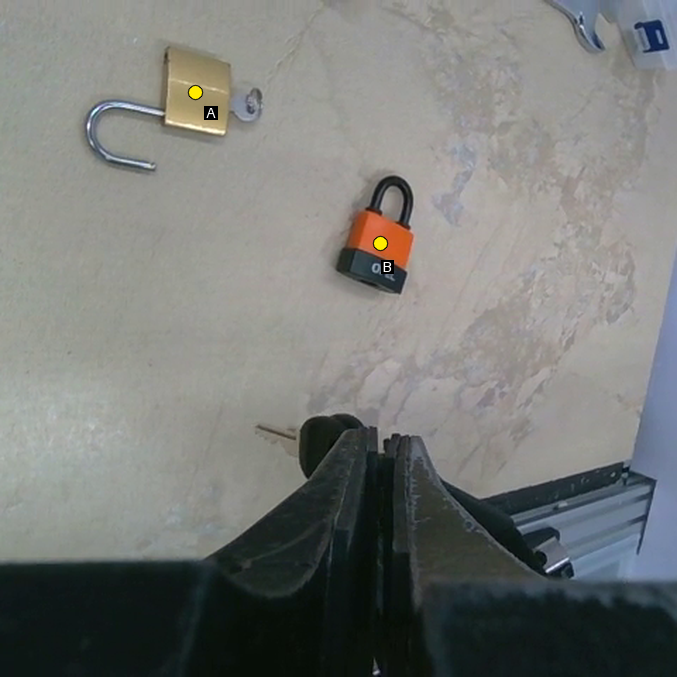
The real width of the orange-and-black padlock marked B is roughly 0.042 m.
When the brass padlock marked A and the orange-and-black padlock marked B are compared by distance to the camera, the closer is the brass padlock.
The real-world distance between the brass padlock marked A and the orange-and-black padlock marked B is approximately 0.136 m.
